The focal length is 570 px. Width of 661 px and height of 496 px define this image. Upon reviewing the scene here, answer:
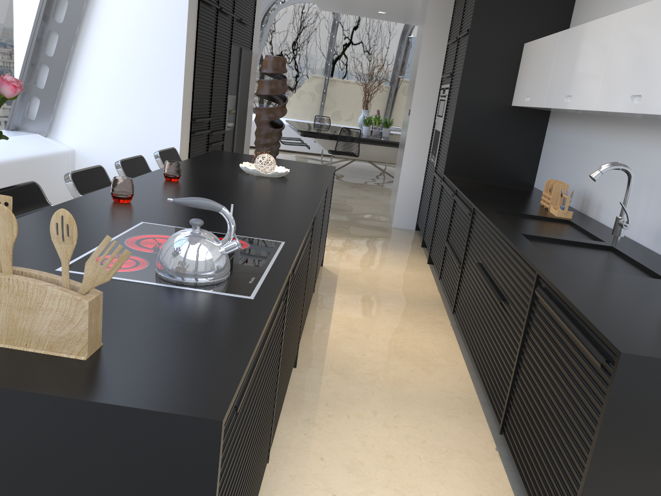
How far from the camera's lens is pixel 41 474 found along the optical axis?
1.06 m

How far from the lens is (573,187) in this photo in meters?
4.22

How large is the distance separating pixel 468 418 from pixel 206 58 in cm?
426

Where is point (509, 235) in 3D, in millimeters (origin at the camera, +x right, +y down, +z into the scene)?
(904, -64, 2888)

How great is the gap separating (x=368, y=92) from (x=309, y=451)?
30.0 ft

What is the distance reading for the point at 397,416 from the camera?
8.92 feet

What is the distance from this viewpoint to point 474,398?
2.99 metres

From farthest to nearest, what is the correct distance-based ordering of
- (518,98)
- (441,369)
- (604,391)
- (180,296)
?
1. (518,98)
2. (441,369)
3. (604,391)
4. (180,296)

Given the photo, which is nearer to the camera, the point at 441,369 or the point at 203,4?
the point at 441,369

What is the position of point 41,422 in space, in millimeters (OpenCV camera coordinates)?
(-519, 312, 1028)

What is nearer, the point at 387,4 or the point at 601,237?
the point at 601,237

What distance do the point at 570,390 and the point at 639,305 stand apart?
421 mm

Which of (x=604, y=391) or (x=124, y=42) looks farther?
(x=124, y=42)

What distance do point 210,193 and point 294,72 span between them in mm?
10403

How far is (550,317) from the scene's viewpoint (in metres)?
2.13

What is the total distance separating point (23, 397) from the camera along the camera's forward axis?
1018 millimetres

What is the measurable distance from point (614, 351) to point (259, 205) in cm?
174

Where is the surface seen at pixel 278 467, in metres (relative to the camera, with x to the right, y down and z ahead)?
(-0.20, 0.86, 2.24)

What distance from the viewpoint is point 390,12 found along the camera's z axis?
396 inches

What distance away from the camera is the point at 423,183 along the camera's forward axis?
661 centimetres

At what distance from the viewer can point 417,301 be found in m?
4.32

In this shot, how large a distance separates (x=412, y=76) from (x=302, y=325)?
476 cm

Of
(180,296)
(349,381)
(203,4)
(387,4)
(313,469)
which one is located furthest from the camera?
(387,4)
